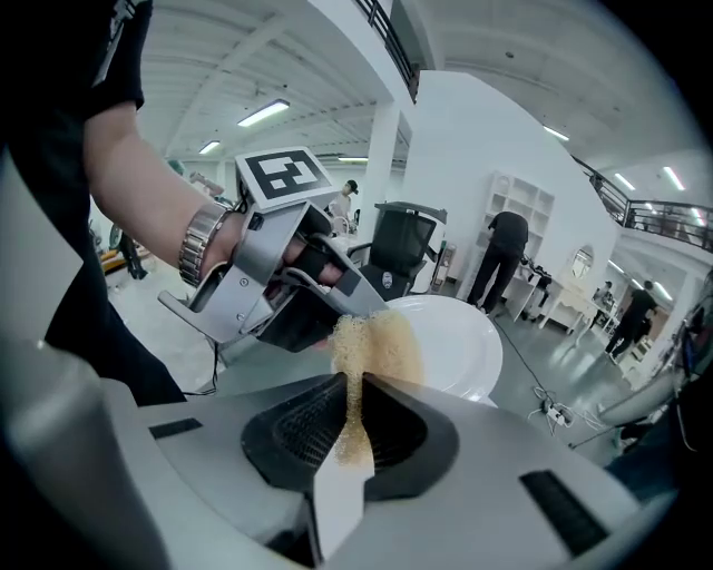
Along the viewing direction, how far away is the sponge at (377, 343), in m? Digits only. 0.11
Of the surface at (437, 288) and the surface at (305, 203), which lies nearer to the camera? surface at (305, 203)
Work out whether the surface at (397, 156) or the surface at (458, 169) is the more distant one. surface at (397, 156)
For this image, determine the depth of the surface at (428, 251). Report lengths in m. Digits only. 1.43
